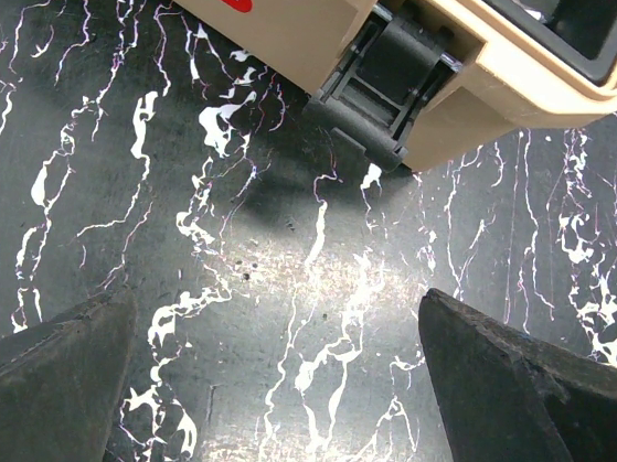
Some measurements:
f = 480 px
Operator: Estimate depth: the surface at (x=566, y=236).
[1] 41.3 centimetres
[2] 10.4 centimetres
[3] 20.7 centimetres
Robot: [1] 41.3 centimetres
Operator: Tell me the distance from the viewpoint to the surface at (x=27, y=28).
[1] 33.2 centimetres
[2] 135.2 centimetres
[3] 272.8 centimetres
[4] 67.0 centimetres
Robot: [1] 33.2 centimetres
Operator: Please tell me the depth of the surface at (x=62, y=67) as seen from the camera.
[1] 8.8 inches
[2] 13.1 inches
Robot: [2] 13.1 inches
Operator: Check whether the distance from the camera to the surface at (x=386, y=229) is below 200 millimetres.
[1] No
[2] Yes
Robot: [1] No
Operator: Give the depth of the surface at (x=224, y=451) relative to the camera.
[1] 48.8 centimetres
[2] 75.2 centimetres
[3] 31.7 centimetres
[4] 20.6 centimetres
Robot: [3] 31.7 centimetres
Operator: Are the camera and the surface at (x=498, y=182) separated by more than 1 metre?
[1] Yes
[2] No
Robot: [2] No
